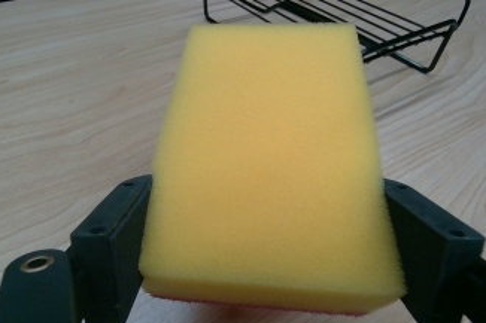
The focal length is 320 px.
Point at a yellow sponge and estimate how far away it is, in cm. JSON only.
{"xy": [270, 234], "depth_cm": 7.5}
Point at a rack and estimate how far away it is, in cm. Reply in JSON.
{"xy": [386, 27], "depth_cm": 33.6}
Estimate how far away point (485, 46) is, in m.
0.31
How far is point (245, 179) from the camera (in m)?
0.08
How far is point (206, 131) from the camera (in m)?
0.09
